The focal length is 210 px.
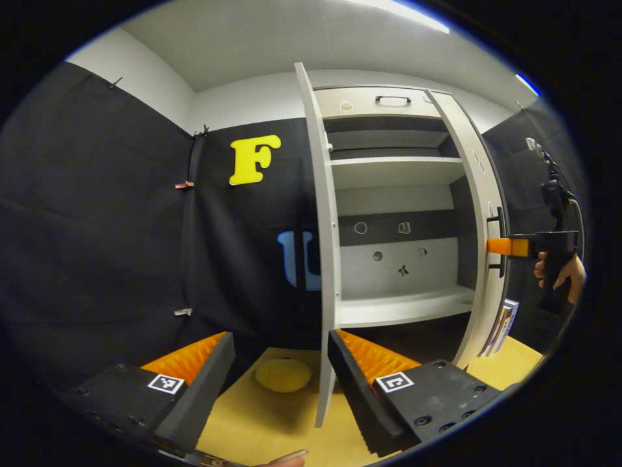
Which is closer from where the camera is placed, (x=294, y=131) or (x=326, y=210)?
(x=326, y=210)

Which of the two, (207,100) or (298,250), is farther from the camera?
(207,100)

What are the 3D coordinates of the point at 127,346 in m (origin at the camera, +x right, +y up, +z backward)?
(-0.629, -0.471, -0.410)

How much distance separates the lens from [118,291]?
45.0 centimetres

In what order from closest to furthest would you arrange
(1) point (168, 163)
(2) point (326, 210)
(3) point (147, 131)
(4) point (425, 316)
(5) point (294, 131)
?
1. (2) point (326, 210)
2. (4) point (425, 316)
3. (3) point (147, 131)
4. (1) point (168, 163)
5. (5) point (294, 131)

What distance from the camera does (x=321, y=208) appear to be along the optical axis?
0.784ft

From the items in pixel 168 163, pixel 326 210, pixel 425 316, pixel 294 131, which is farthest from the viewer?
pixel 294 131

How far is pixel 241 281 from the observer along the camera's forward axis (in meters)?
0.905

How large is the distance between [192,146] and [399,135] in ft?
3.467

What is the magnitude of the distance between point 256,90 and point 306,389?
2.299 metres

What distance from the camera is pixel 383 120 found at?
53.1 centimetres

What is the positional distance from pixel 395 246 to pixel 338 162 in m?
0.408

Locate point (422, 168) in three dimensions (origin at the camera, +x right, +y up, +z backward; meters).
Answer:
(0.343, 0.219, -0.537)

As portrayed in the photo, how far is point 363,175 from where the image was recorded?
62.0 cm

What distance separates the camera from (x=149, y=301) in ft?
1.934

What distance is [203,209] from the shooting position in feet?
2.992

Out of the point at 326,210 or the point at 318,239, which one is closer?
the point at 326,210

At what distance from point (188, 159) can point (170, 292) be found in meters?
0.792

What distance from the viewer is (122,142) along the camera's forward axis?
18.55 inches

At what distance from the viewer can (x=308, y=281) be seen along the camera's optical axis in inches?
36.87

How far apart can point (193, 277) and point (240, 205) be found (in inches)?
18.19

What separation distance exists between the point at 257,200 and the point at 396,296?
0.774 metres

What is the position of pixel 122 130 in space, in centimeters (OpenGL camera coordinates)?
(-70.6, 47.2, -45.1)
